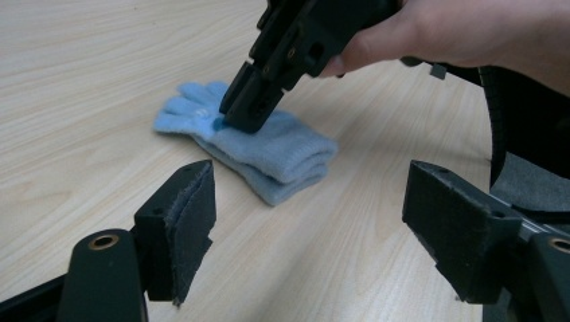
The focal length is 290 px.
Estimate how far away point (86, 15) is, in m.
0.321
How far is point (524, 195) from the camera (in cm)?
133.8
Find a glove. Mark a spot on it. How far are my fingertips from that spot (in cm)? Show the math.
Where the fingertips would meet: pixel (311, 177), depth: about 11.2 cm
Glove: pixel (269, 152), depth: about 18.5 cm
Ahead = object depth - fingertip depth = 18.5 - 11.2 = 7.3 cm
Right of the fingertips: about -2.0 cm
Down from the fingertips: about -1.2 cm
Straight-line distance = sqrt(ahead^2 + right^2 + down^2) = sqrt(7.3^2 + (-2.0)^2 + (-1.2)^2) = 7.7 cm
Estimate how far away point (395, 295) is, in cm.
16.3
